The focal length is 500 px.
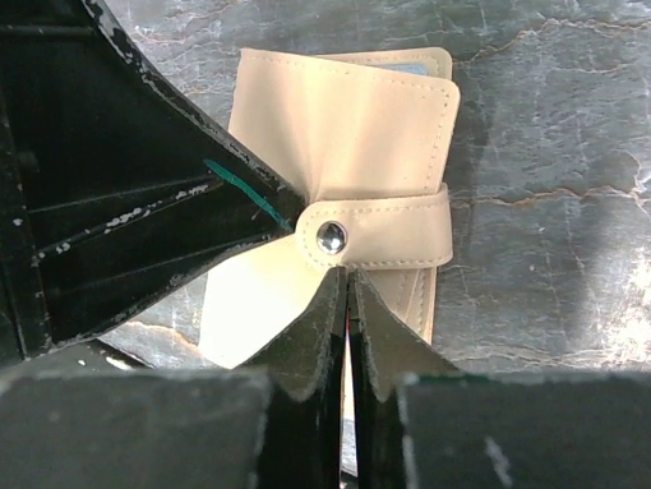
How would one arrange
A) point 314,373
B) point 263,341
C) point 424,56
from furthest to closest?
1. point 263,341
2. point 424,56
3. point 314,373

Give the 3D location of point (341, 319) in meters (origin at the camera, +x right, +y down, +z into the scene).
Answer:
(0.003, 0.016, 0.106)

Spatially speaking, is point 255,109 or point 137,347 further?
point 137,347

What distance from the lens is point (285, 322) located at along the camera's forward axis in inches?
6.67

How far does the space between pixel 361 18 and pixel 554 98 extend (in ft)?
0.228

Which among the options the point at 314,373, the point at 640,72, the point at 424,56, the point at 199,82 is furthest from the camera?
the point at 199,82

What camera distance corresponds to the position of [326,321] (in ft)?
0.342

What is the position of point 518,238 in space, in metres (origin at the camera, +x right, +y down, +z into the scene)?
(0.059, -0.002, 0.148)

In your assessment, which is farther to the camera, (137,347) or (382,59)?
(137,347)

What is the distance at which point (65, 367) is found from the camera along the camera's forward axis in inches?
9.27

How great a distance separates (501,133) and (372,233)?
5.1 cm

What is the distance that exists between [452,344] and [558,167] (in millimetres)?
63

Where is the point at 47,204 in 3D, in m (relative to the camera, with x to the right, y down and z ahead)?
(-0.055, -0.008, 0.102)

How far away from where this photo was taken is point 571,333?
0.469 feet

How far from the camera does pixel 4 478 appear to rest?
3.2cm

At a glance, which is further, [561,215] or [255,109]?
[255,109]

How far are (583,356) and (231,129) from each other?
132 mm

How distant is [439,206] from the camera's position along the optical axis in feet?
0.465

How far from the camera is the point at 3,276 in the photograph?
88 mm

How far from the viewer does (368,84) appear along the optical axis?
0.145m

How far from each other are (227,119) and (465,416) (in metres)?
0.177

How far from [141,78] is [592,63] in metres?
0.121

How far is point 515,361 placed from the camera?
0.150m
